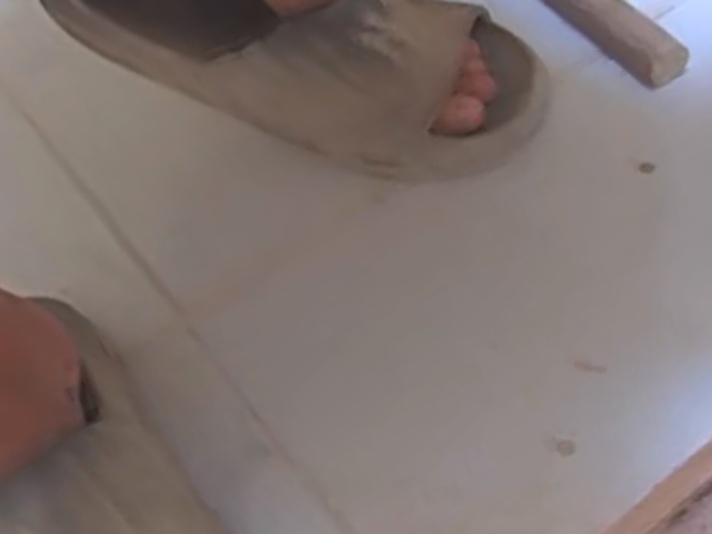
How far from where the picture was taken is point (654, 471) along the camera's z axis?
0.439m

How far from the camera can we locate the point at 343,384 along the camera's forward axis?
53.0 cm

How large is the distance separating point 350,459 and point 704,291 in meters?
0.206

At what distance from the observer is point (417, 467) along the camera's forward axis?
482mm

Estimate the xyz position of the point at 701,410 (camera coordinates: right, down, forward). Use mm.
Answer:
(169, 70, 449)

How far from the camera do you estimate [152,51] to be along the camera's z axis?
0.624 meters

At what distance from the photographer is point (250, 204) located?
0.634 metres

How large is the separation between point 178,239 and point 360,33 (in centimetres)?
16.8

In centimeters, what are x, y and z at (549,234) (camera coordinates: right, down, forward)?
(11.6, -2.0, 57.1)

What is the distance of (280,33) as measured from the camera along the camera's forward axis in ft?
1.917

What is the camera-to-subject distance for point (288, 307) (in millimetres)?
583

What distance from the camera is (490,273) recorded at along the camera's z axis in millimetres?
563

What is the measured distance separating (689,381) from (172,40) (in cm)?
35.8

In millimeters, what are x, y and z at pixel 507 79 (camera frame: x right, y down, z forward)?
(95, -115, 602)

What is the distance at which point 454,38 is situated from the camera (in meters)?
0.618

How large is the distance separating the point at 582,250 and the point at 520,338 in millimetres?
74
